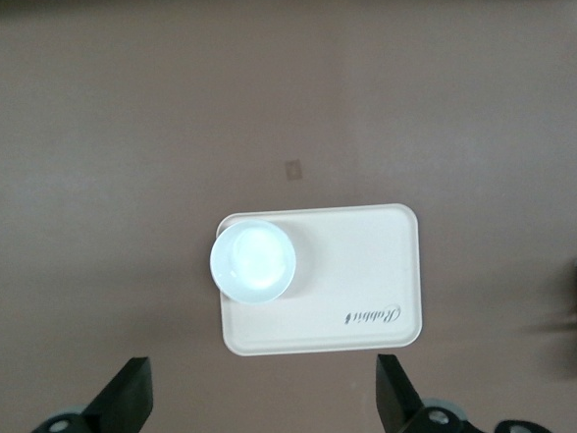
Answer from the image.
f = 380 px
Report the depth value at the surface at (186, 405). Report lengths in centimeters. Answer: That's 59.3 centimeters.
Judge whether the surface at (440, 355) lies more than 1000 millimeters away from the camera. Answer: no
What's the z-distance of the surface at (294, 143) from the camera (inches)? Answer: Close to 22.9 inches.
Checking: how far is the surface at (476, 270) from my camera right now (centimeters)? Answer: It's about 58.7 centimeters away.
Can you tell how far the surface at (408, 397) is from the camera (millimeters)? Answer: About 116 millimeters.
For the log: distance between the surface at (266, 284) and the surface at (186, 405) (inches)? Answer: Somewhere around 9.2 inches.
